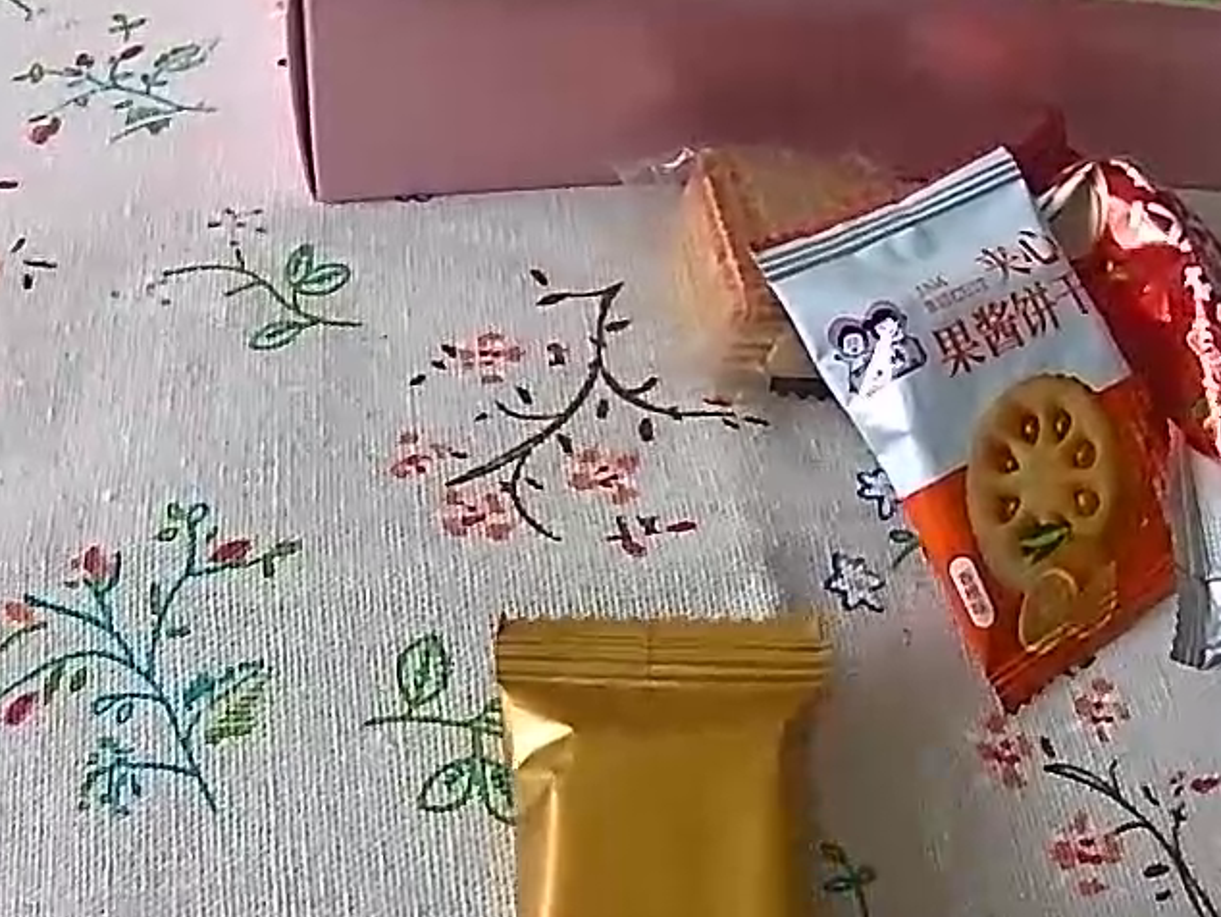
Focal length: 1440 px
Should a rope on the orange biscuit packet at column 944, row 316 be pulled leftwards to centre it in the frame?
=> Yes.
To tow the orange biscuit packet at column 944, row 316 toward the nearer side edge of the picture, do you pull it left?
=> No.
